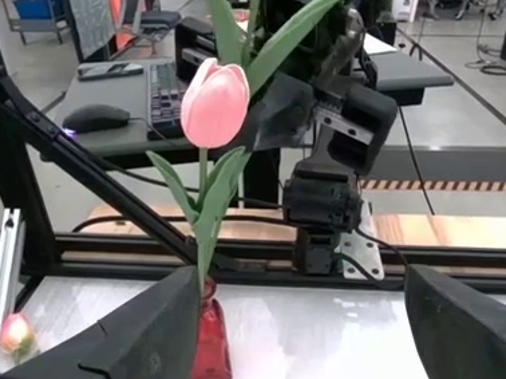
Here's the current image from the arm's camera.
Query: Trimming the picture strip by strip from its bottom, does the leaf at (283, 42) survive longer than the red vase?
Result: yes
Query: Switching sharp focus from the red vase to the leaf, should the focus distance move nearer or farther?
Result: nearer
